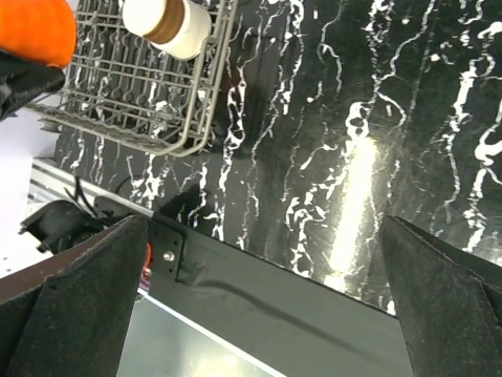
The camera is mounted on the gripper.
how far sideways is the orange cup @ (28, 22) from the tool tip
(in cm) Roughly is fine. Return JSON. Positive means left. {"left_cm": 25}
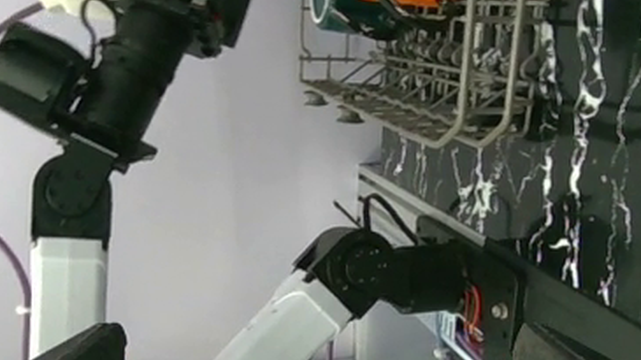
how far sideways is the rack @ (466, 83) from the tool tip
(in cm) Roughly is fine. Return JSON. Positive means left. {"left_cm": -9}
